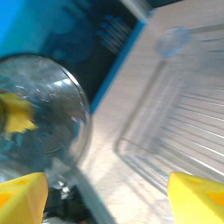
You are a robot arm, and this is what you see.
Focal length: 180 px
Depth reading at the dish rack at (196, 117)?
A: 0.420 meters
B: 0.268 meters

A: 0.420 meters

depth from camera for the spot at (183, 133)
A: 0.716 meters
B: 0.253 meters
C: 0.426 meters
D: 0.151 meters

C: 0.426 meters

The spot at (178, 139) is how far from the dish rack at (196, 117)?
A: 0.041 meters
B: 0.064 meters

B: 0.064 meters

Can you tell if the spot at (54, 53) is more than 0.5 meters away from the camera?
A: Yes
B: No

A: Yes

